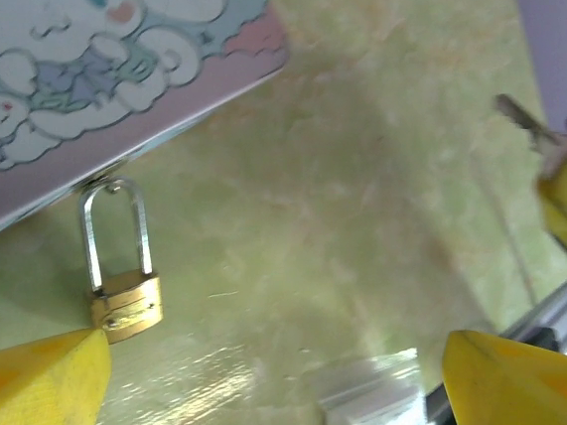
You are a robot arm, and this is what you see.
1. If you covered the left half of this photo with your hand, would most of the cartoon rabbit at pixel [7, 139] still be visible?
No
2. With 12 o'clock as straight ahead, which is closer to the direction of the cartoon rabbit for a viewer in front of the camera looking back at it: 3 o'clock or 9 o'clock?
3 o'clock
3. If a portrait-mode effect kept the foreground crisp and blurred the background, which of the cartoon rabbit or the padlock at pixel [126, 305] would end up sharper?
The cartoon rabbit
